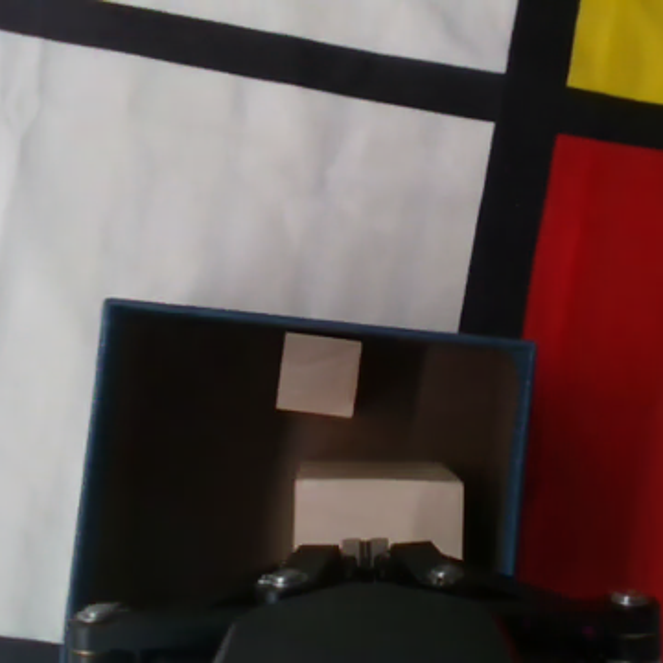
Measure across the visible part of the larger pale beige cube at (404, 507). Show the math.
Actual span: about 5.8 cm
Opposite edges: (296, 500), (463, 511)
Span in the image = sqrt((463 - 296)^2 + (511 - 500)^2) = 167 px
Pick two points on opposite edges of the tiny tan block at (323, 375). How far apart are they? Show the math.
Actual span: about 3.0 cm
Opposite edges: (280, 370), (357, 379)
Span in the image = sqrt((357 - 280)^2 + (379 - 370)^2) = 78 px
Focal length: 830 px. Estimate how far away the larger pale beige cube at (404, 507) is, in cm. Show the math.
Depth = focal length * actual span / span in the image = 830 * 5.8 / 167 = 28.8 cm
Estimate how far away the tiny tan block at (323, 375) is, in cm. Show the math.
Depth = focal length * actual span / span in the image = 830 * 3.0 / 78 = 31.9 cm
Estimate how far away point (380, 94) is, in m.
0.356
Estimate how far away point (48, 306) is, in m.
0.345
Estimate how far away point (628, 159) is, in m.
0.360
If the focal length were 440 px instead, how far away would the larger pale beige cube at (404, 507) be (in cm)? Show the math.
Depth = focal length * actual span / span in the image = 440 * 5.8 / 167 = 15.3 cm
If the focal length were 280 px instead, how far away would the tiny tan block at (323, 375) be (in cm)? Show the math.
Depth = focal length * actual span / span in the image = 280 * 3.0 / 78 = 10.8 cm
